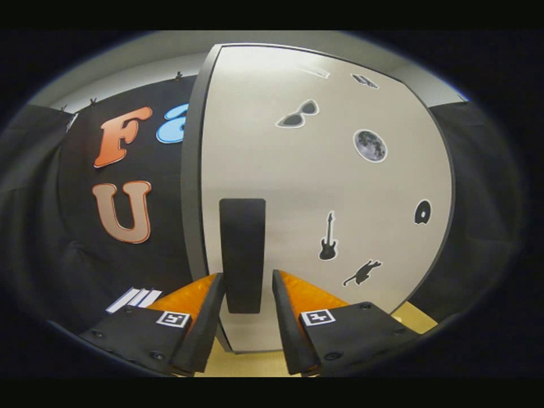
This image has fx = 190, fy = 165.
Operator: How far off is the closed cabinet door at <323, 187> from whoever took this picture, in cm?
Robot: ~17.9 centimeters
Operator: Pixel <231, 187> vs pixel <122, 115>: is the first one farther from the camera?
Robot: no
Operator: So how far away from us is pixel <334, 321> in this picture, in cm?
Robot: ~6.4 centimeters
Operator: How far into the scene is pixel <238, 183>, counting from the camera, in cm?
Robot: ~16.8 centimeters
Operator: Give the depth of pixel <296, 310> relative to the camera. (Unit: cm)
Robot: ~8.3 centimeters
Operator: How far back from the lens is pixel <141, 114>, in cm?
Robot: ~60.5 centimeters
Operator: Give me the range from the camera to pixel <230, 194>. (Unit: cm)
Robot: ~16.8 centimeters
